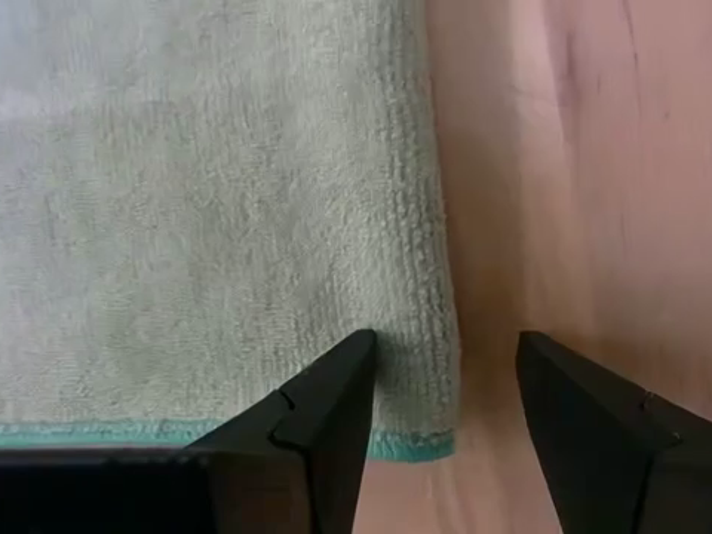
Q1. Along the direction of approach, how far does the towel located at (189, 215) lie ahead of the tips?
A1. 2.0 centimeters

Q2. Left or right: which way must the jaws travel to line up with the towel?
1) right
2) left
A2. 2) left

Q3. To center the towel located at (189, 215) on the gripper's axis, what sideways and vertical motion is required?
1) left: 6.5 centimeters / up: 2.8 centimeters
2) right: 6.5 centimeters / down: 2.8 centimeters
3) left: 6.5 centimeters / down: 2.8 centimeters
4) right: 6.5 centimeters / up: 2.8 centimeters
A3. 1) left: 6.5 centimeters / up: 2.8 centimeters

